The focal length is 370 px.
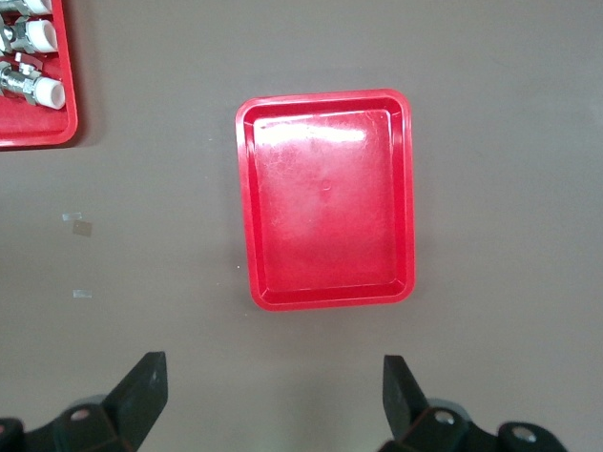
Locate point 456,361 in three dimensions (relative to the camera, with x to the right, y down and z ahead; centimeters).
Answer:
(27.1, 23.8, 63.9)

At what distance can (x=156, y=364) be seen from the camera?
0.459 feet

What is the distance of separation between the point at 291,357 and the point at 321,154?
1.136ft

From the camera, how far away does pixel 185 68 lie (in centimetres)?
56.9

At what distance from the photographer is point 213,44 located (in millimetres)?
564

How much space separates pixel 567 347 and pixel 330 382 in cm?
41.8

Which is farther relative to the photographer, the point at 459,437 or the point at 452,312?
the point at 452,312

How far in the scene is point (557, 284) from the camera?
2.035 ft

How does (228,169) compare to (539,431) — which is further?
(228,169)

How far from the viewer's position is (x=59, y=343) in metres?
0.63

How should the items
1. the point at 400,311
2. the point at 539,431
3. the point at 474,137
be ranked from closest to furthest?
1. the point at 539,431
2. the point at 474,137
3. the point at 400,311

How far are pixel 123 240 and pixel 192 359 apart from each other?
9.15 inches

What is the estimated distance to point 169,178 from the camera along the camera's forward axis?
1.945ft

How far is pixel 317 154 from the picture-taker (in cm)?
58.6

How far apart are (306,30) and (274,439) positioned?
2.265ft

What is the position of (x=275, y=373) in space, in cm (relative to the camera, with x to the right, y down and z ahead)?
(-4.6, 25.7, 64.0)

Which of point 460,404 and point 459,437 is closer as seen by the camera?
point 459,437

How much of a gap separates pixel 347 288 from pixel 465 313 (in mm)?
209

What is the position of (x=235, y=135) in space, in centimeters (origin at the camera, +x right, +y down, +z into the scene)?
(-10.5, -14.2, 58.4)

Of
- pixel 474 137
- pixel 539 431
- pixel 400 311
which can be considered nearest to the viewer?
pixel 539 431

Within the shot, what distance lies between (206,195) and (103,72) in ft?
0.80

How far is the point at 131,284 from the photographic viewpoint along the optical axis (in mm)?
617

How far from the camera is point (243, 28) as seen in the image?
1.839 feet
